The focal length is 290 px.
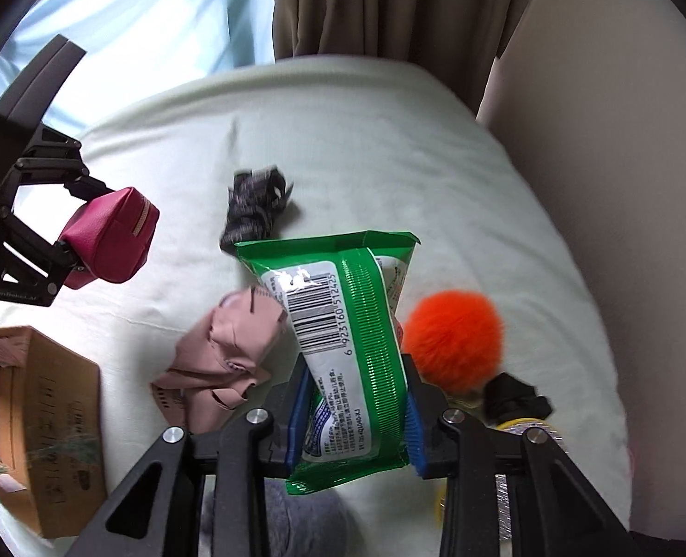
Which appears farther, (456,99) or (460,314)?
(456,99)

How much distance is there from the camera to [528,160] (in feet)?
1.56

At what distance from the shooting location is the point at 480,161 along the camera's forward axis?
0.30 metres

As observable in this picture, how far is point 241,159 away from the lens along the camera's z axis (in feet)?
1.01

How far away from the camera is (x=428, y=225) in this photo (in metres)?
0.25

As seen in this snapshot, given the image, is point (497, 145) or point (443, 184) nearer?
point (443, 184)

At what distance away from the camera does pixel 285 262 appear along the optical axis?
0.310 feet

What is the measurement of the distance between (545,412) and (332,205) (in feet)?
0.83

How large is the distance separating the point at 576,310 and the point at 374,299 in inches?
9.37

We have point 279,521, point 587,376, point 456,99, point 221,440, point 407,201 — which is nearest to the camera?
point 221,440

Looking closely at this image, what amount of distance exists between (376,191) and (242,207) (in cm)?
13.0

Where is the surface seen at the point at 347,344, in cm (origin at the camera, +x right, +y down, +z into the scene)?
(0.1, 2.1, 8.7)

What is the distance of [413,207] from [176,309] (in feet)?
0.77

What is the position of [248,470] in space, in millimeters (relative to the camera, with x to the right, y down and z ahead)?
(-23, 44, 52)

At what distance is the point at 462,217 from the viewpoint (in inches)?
10.07

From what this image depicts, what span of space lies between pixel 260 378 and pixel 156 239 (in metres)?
0.19

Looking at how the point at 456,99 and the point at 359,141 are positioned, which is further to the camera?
the point at 456,99

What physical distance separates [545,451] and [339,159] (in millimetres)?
314

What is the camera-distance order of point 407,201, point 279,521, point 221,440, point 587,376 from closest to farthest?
1. point 221,440
2. point 279,521
3. point 587,376
4. point 407,201

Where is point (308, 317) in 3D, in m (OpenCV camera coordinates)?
(-0.011, 0.012, 0.089)

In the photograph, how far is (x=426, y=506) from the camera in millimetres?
137

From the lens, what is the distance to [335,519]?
132 millimetres

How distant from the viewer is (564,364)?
175 millimetres
